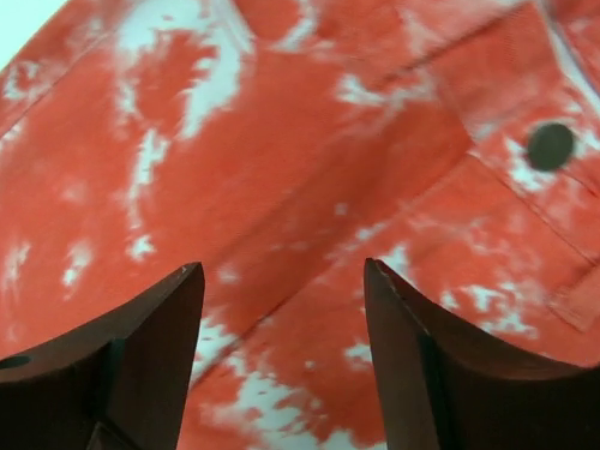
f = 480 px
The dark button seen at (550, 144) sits 18 cm from the camera.
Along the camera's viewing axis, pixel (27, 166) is 28 cm out.
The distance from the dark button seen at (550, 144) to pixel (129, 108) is 20 cm.
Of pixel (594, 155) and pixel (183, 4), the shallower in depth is pixel (594, 155).
